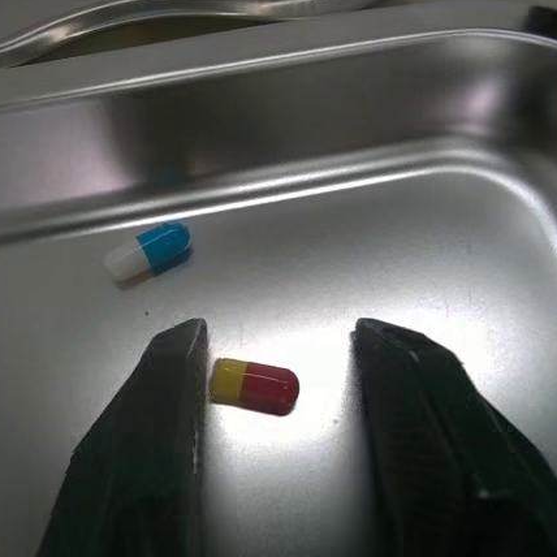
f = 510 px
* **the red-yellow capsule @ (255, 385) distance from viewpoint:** 10 centimeters
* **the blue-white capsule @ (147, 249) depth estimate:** 11 centimeters
